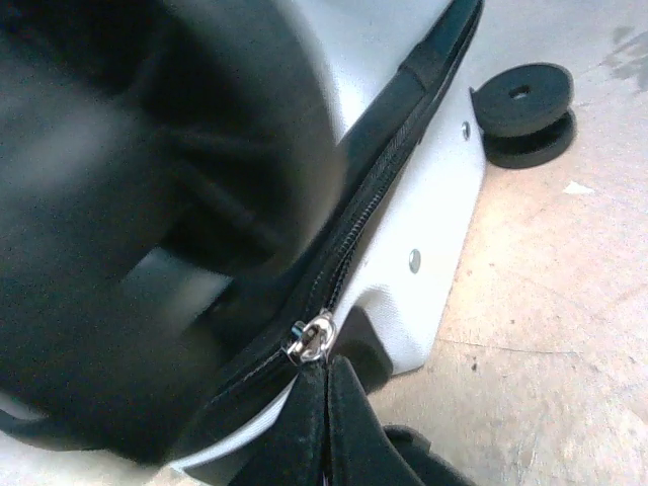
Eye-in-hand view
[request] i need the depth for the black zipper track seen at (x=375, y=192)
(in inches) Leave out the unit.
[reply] 4.8
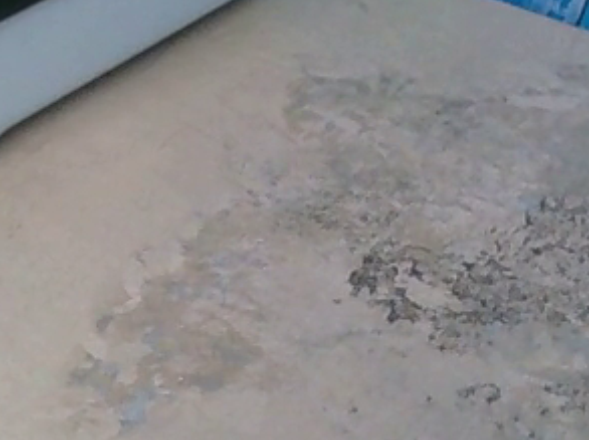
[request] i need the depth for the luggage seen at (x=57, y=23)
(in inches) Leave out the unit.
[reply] 17.6
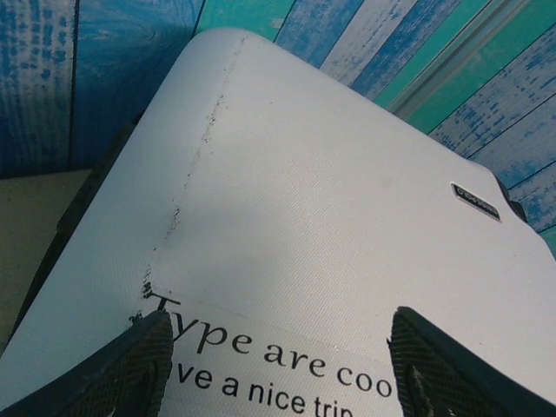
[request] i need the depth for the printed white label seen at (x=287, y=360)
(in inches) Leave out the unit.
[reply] 5.2
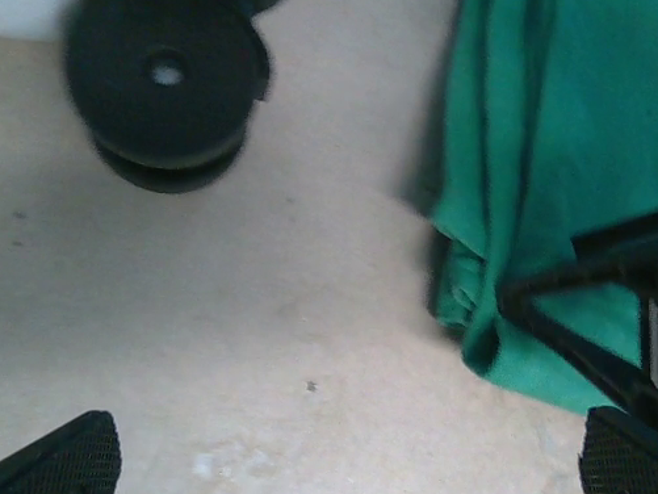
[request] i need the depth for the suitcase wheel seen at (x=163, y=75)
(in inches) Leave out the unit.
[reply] 6.2
